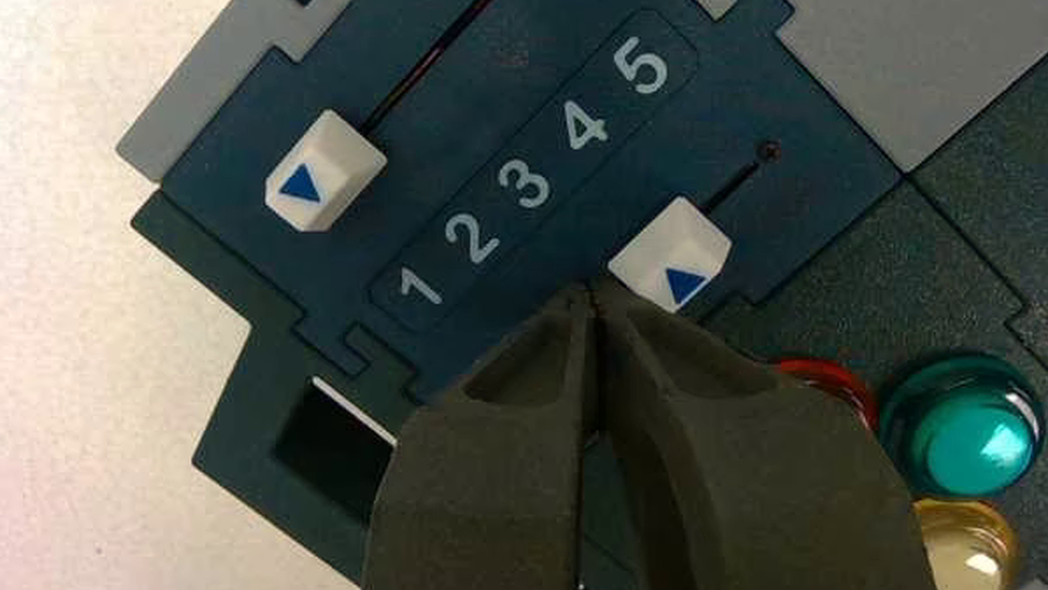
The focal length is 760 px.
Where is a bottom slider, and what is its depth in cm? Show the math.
Location: (671, 257)
Endpoints: (643, 229), (702, 289)
Size in pixels = √((702 − 643)² + (289 − 229)²) = 84 px
Real size ≈ 1.5 cm
Depth = focal length × real size ÷ size in pixels = 760 × 1.5 ÷ 84 = 13.6 cm
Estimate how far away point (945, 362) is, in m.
0.15
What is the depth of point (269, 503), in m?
0.16
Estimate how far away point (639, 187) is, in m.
0.14
